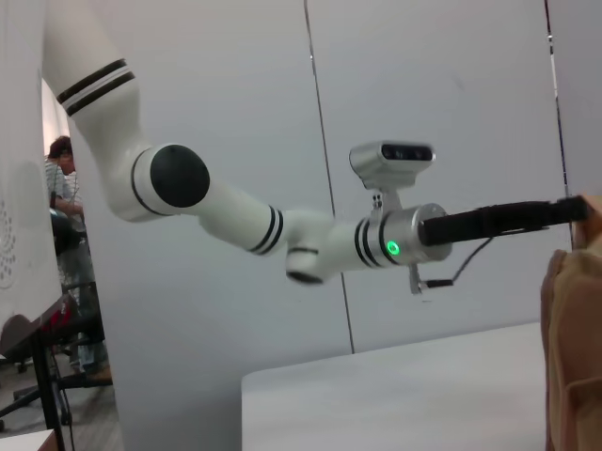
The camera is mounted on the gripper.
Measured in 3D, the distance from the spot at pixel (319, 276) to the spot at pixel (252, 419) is 22.8 cm.
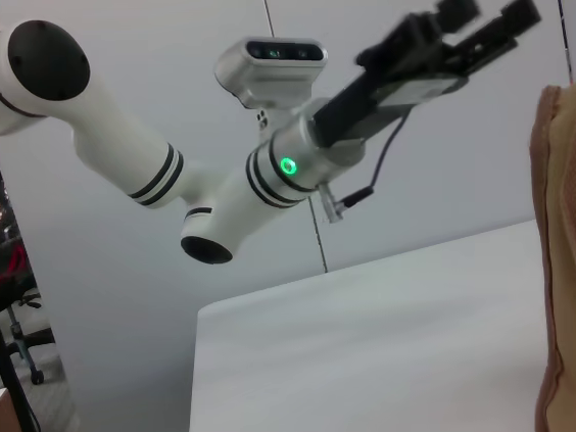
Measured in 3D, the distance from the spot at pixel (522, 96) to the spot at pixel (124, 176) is 60.1 cm.
